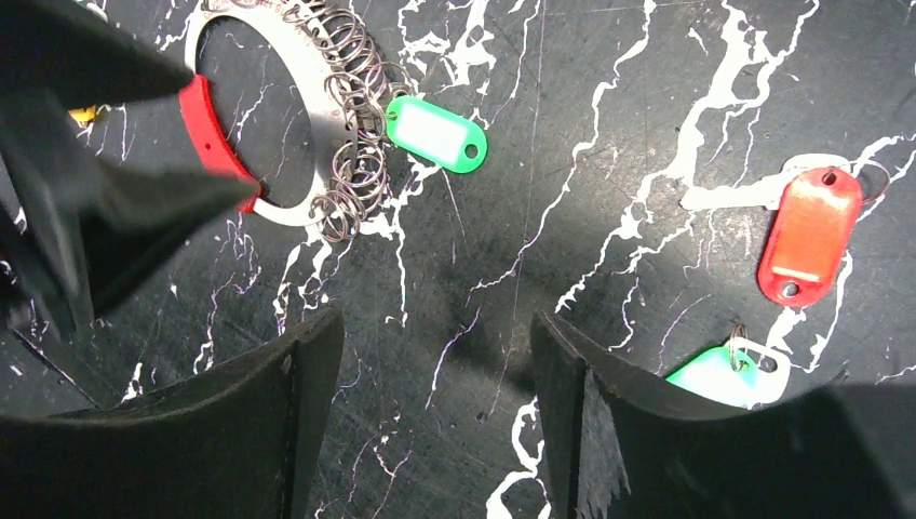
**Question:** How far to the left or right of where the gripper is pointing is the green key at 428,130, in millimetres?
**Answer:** Left 4 millimetres.

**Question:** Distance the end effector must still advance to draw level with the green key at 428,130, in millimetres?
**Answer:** 93 millimetres.

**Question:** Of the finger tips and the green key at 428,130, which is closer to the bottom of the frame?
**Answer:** The finger tips.

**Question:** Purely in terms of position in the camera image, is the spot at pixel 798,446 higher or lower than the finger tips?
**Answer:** Lower.

